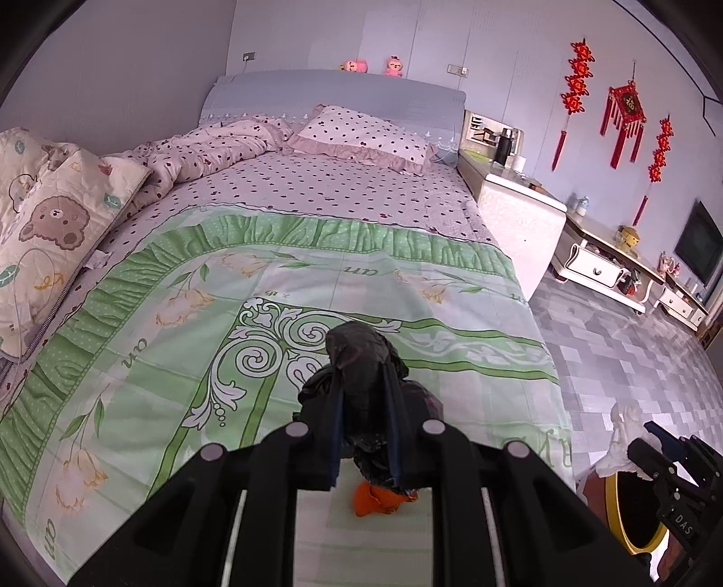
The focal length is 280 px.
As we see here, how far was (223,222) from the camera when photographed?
0.654 meters

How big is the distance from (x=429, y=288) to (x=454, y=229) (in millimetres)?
356

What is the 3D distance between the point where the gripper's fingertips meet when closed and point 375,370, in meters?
0.017

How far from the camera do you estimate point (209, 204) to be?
0.720 metres

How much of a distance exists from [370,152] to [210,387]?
1381 millimetres

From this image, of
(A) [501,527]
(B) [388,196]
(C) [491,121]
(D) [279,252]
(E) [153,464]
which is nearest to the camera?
(A) [501,527]

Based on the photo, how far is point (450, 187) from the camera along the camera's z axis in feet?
3.770

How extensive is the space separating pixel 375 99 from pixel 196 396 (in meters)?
1.932

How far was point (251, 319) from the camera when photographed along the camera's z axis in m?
0.426

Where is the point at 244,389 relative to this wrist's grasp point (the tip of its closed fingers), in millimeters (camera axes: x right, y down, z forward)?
(-153, 71, 199)

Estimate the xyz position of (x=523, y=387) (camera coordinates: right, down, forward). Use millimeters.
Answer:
(252, 123, 367)

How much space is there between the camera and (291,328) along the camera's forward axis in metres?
0.421

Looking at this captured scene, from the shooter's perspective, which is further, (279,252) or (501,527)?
(279,252)

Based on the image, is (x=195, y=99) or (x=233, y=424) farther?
(x=195, y=99)

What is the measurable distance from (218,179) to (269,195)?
0.312m

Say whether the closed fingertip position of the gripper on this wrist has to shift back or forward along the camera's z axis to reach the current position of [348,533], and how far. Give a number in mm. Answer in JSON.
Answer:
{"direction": "forward", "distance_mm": 82}

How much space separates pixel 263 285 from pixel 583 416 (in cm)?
129.4

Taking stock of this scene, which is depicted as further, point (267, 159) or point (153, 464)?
point (267, 159)

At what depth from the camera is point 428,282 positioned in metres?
0.548

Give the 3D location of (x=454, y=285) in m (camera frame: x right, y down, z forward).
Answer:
(0.191, -0.046, 0.548)

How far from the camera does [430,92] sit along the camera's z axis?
1451 millimetres

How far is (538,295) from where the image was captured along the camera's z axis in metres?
1.481

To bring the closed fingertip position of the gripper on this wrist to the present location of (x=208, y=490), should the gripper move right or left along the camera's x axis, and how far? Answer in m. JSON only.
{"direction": "left", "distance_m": 0.036}

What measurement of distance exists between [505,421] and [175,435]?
429 millimetres

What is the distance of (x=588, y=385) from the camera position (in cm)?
97.4

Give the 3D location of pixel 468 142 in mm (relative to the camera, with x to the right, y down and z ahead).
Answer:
(740, -1146, 1576)

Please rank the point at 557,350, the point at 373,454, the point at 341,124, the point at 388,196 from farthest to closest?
the point at 341,124 > the point at 557,350 > the point at 388,196 > the point at 373,454
